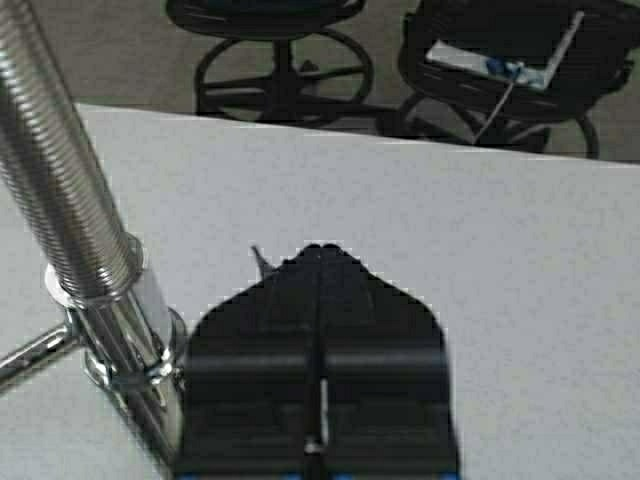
Depth of the countertop at pixel x=479, y=249 from the viewer? Measure in mm. Return JSON.
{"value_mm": 577}

what is distance of the spot at x=140, y=385 to the camera
Measure in mm. Return JSON.
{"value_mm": 226}

i need the depth for the spot at x=73, y=44
Measure in mm. Return JSON.
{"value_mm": 2109}

At what distance from the camera does the spot at x=199, y=210 appear? Measure in mm. Return JSON.
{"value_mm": 611}

The spot at x=139, y=287 is less than 260 millimeters from camera, true? Return JSON.
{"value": true}

When you look at this picture and think about how far things are from the camera, which would you say is nearer, the spot at x=52, y=405 or the spot at x=600, y=86? Return JSON.
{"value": "spot at x=52, y=405"}

